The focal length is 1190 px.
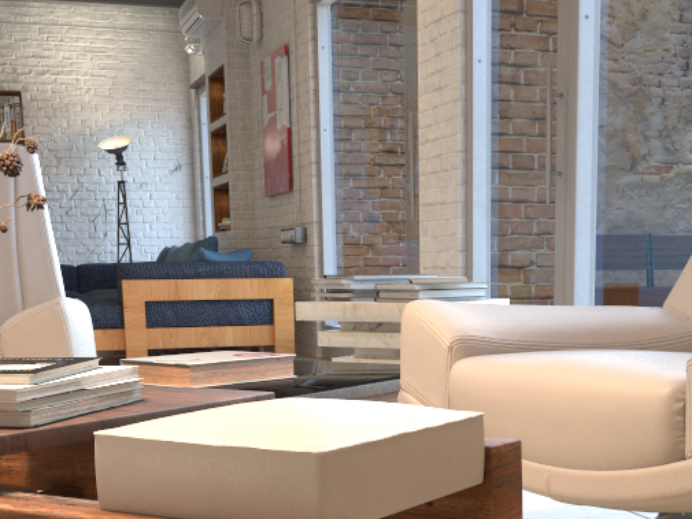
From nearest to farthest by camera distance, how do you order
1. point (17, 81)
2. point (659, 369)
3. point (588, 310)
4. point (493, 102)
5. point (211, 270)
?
point (659, 369), point (588, 310), point (493, 102), point (211, 270), point (17, 81)

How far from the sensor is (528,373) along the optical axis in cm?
217

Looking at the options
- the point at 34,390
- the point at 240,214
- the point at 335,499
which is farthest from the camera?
the point at 240,214

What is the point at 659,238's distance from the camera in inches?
161

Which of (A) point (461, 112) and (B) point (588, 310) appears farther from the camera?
(A) point (461, 112)

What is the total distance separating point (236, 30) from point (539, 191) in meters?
4.81

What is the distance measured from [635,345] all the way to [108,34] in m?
10.3

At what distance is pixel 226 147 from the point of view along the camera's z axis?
413 inches

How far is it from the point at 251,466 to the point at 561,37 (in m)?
3.62

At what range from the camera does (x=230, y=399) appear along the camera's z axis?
6.77 feet

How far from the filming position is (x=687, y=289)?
270 cm

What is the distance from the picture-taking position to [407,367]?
2.51 meters

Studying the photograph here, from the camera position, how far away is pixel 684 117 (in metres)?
3.98

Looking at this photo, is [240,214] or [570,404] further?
[240,214]

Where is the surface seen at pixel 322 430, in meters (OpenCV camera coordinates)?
(-0.03, 0.20, 1.40)

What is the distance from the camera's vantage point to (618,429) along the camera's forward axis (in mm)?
1950

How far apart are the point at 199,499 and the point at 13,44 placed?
1115cm

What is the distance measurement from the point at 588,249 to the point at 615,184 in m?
0.30

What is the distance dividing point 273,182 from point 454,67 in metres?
3.49

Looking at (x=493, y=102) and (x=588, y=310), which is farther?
(x=493, y=102)

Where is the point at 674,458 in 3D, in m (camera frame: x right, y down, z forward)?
(0.53, 0.31, 1.87)

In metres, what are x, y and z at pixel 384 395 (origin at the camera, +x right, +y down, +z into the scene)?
(0.09, 0.32, 2.90)

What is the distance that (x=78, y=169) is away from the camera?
39.7 ft
